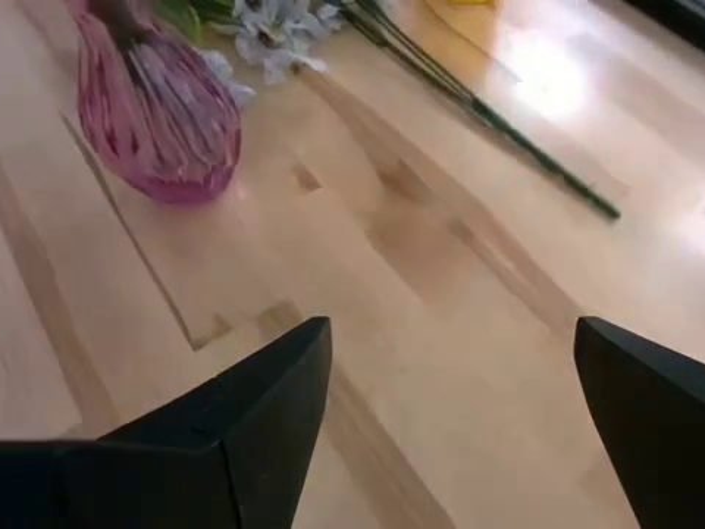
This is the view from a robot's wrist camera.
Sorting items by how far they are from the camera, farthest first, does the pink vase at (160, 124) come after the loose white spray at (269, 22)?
yes
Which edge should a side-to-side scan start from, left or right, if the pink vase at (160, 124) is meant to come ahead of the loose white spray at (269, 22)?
left
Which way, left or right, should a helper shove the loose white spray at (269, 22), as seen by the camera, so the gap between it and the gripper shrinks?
right
